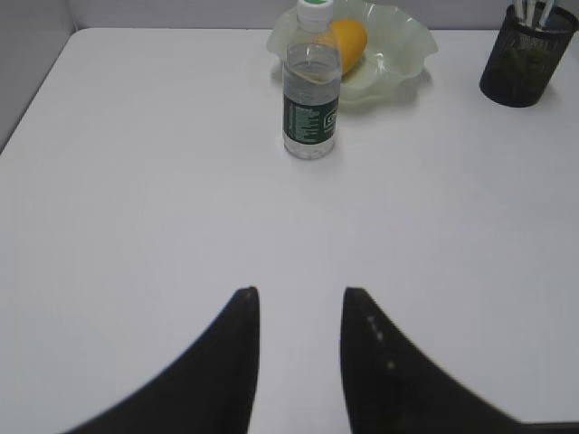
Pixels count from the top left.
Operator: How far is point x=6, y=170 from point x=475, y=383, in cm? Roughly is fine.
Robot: Approximately 49 cm.
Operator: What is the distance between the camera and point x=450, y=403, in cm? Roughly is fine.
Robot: Approximately 7 cm.
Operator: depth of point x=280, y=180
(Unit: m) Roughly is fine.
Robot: Approximately 0.48 m.
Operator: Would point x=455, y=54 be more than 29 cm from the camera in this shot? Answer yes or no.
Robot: Yes.
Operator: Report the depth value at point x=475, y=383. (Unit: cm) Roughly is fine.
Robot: Approximately 34 cm.
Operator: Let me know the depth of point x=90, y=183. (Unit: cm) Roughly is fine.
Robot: Approximately 47 cm.
